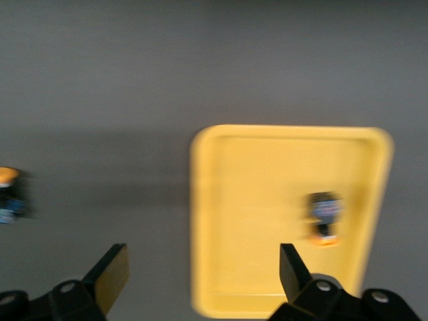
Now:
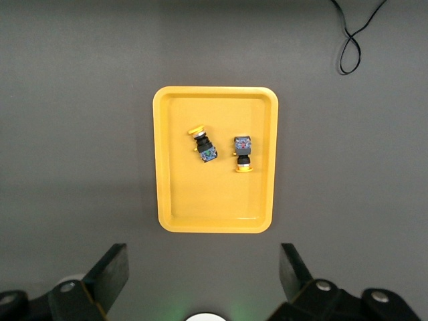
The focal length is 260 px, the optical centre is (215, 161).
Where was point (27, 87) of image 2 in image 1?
out of view
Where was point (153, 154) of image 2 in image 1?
[189, 214]
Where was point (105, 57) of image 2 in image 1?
[117, 71]
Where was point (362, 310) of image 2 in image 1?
on the gripper
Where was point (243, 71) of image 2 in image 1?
[336, 98]
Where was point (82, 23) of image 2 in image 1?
[77, 13]
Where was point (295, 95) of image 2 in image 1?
[408, 135]
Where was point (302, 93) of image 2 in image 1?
[419, 133]
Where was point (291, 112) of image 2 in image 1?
[398, 159]
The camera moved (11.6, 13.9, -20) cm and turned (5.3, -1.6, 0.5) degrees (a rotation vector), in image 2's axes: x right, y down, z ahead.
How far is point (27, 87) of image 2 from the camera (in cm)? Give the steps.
In image 1: out of view, so can't triangulate
Depth ≈ 57.6 cm
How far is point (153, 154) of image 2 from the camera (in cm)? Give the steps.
In image 1: (189, 214)
Lens distortion: small
With the camera's turn undone = (189, 214) rotated by (-5.3, 1.6, -0.5) degrees = (196, 240)
Disparity in y = 240 - 154 = 86 px
Pixels from centre = 240 - 161 = 79 px
Depth = (focal length × move down - pixels from centre × move ahead) / disparity = (260 × 13.9 - 79 × (-20)) / 86 = (3614 - (-1580)) / 86 = 5194 / 86 = 60.4 cm
